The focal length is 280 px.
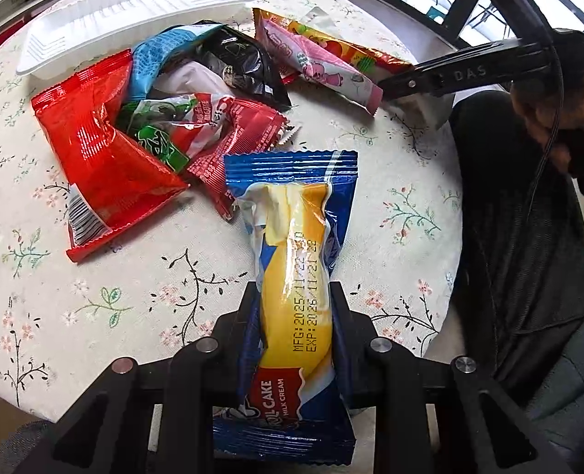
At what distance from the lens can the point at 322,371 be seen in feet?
0.281

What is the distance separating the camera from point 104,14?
20.1cm

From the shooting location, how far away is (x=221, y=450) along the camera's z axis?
0.264 ft

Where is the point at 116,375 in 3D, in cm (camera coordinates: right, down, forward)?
(-4.9, 3.9, 6.1)

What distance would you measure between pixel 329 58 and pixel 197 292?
0.528 ft

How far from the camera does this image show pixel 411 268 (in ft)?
0.446

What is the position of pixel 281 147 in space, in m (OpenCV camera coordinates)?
(-0.006, -0.050, 0.155)

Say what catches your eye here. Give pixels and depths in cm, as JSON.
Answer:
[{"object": "floral desk", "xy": [72, 292], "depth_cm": 10.1}, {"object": "blue-and-yellow roll cake pack", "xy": [292, 265], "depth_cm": 9.9}]

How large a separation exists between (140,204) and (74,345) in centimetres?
7.4

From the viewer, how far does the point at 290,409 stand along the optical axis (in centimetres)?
8.4

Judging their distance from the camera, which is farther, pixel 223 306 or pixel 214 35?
pixel 214 35

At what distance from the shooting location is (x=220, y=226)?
5.10 inches

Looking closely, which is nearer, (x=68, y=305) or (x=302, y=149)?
(x=68, y=305)

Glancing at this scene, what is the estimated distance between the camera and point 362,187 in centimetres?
15.2

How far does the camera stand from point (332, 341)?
3.52 inches

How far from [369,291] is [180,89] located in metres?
0.149

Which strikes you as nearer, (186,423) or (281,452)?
(186,423)

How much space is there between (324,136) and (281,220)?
0.085 meters
